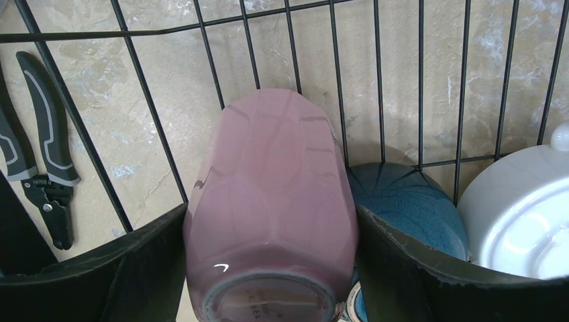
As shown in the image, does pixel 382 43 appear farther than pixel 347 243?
Yes

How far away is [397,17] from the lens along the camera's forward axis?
189 mm

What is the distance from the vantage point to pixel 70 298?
2.39 inches

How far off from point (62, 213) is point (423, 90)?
0.319 meters

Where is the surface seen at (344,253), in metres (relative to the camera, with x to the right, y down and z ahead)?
(0.020, 0.032, 0.103)

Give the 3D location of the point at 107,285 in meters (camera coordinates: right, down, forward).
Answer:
(-0.046, 0.031, 0.073)

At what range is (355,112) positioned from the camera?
0.706 ft

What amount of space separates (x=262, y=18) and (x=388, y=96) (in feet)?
0.342

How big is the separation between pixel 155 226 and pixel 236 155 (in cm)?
4.1

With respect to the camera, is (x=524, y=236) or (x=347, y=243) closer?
(x=347, y=243)

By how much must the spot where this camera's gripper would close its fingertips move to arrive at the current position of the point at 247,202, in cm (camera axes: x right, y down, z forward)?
(-0.7, -1.0, -4.4)

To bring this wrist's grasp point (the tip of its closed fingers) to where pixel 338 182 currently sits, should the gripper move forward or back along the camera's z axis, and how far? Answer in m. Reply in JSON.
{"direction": "back", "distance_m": 0.029}

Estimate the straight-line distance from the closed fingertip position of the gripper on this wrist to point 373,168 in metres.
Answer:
0.096

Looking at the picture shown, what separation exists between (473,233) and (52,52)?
0.316m

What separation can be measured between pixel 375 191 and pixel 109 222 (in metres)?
0.239

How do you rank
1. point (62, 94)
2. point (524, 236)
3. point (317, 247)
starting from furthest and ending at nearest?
1. point (62, 94)
2. point (524, 236)
3. point (317, 247)

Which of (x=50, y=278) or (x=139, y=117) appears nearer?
(x=50, y=278)

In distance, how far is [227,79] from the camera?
0.687ft

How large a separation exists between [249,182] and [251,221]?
0.017 metres

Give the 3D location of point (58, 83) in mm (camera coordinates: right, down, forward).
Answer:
(-167, -57, 207)

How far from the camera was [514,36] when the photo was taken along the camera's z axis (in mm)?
191

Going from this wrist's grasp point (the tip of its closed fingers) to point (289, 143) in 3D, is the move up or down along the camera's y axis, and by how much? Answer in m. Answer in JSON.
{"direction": "up", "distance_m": 0.033}

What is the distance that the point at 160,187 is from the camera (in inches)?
9.80

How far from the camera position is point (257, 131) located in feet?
0.442

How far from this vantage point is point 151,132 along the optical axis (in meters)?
0.229

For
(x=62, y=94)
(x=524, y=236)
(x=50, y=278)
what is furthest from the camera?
(x=62, y=94)

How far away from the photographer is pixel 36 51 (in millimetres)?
205
